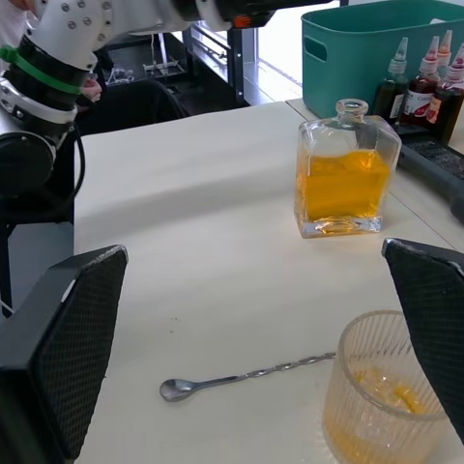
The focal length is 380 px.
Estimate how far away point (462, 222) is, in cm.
42.9
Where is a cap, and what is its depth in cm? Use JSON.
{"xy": [397, 67], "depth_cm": 52.6}
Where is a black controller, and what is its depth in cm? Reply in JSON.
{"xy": [455, 176], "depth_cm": 43.9}
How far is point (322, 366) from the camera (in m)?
0.303
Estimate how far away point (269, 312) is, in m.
0.348
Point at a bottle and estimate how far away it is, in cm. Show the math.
Pixel: (420, 89)
Endpoints: (410, 124), (438, 37)
Size in pixels = sqrt((438 - 410)**2 + (124 - 37)**2) = 91 px
Real size ~ 12.1 cm
Depth = focal length * real size / size in pixels = 380 * 12.1 / 91 = 50.5 cm
